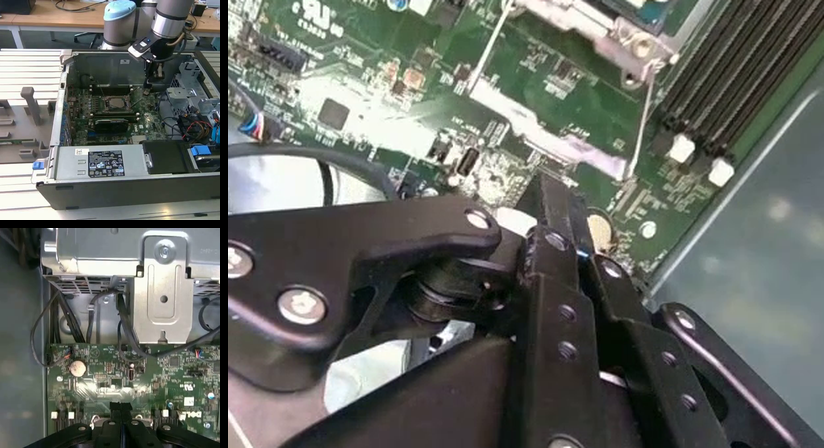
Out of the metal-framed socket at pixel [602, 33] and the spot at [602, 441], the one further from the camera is the metal-framed socket at pixel [602, 33].
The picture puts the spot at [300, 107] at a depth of 0.218m.
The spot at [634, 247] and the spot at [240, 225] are 0.199m apart.
